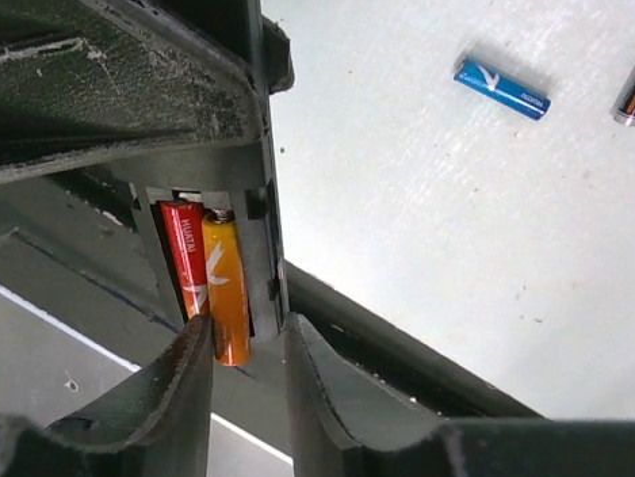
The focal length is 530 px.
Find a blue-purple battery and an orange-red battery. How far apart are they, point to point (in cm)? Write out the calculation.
Blue-purple battery: pixel (481, 77), depth: about 23.6 cm
Orange-red battery: pixel (228, 297), depth: about 13.8 cm
Offset across the image: about 14.2 cm
Depth offset = 23.6 - 13.8 = 9.8 cm
Distance = sqrt(offset across the image^2 + depth offset^2) = sqrt(14.2^2 + 9.8^2) = 17.3 cm
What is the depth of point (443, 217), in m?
0.287
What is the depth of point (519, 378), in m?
0.331
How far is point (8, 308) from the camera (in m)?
0.433
